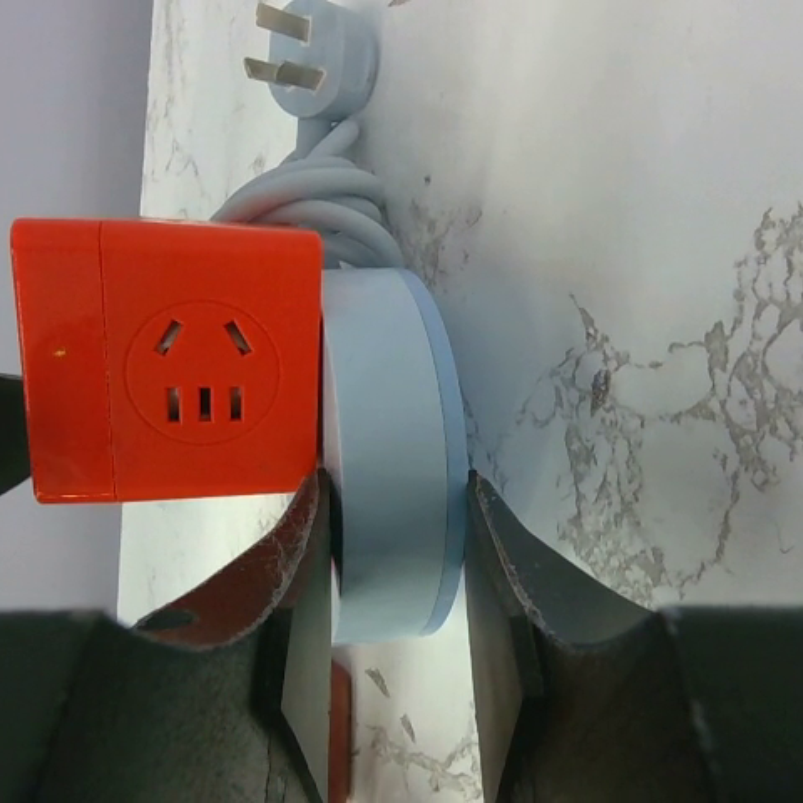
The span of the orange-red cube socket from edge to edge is 5.8 cm.
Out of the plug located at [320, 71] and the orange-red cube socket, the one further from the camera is the plug.
